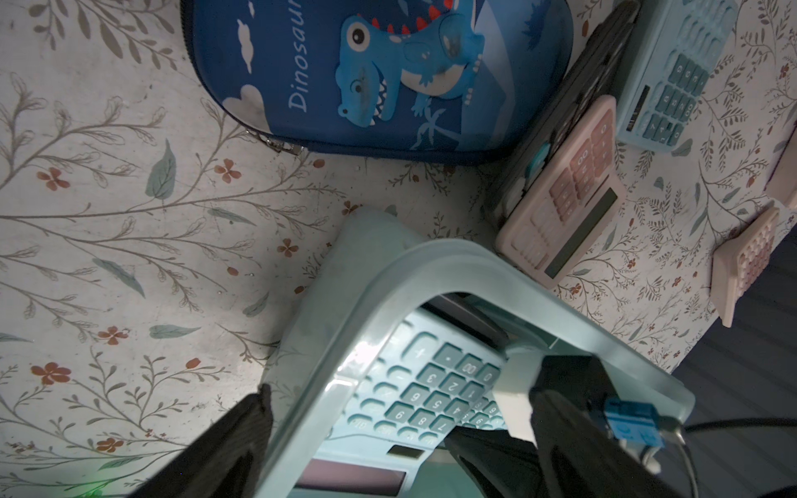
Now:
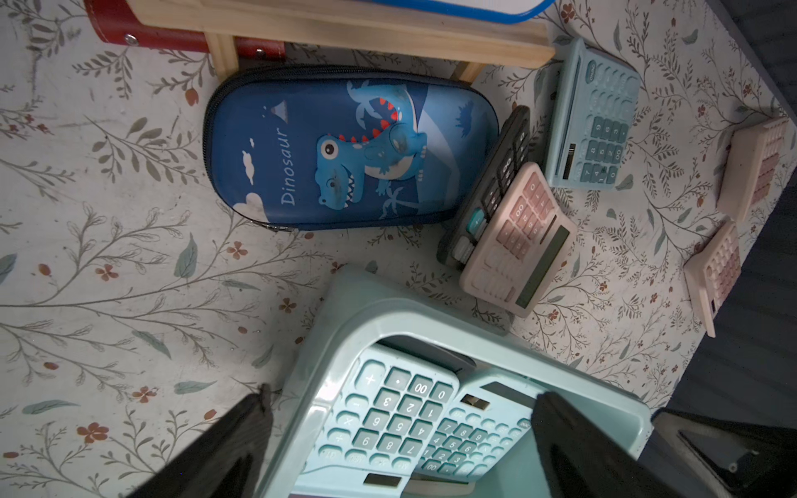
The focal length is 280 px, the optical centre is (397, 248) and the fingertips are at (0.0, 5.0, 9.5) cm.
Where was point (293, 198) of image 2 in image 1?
[305, 102]
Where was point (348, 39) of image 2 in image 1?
out of view
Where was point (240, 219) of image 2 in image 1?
[233, 128]
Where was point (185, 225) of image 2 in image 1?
[159, 127]
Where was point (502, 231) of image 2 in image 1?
[558, 182]
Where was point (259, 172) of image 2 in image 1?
[260, 55]
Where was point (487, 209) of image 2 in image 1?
[552, 147]
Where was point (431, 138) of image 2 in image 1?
[490, 45]
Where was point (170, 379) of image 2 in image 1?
[145, 320]
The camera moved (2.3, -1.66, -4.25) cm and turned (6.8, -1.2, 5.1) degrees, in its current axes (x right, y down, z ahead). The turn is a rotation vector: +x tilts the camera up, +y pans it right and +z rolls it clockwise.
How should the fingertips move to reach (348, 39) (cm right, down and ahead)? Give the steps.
Same point in image 1: out of view, so can't triangulate
Depth by eye ≈ 14.3 cm
Right of the camera ≈ -2.5 cm
Down from the camera ≈ -10.0 cm
Offset = (right, down, depth) - fingertips = (-2.5, -10.0, 14.3) - (0.0, 5.0, 9.5) = (-2.5, -15.0, 4.8) cm
Between the fingers? no
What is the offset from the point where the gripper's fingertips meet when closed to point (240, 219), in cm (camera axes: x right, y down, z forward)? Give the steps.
Same point in image 1: (233, 128)
Lens distortion: small, but non-square pixels can throw off triangulation
Depth by eye ≈ 22.4 cm
Right of the camera = (x - centre x) * depth / focal length = (240 - 397) * 22.4 / 280 = -12.6 cm
Down from the camera = (y - centre y) * depth / focal length = (219 - 248) * 22.4 / 280 = -2.3 cm
Offset = (right, down, depth) - fingertips = (-12.6, -2.3, 22.4) - (0.0, 5.0, 9.5) = (-12.6, -7.3, 12.9) cm
Between the fingers? no
